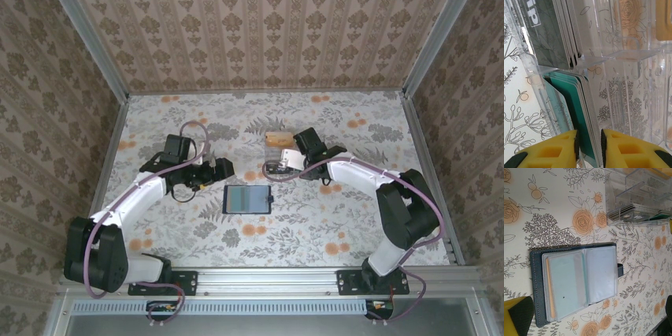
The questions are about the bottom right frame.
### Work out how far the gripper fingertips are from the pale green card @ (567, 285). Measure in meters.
Distance from the claw tips to the pale green card @ (567, 285) is estimated at 0.113 m.

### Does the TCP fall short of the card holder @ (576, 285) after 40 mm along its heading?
yes

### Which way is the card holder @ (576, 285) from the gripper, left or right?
With respect to the fingers, the card holder @ (576, 285) is located on the left.

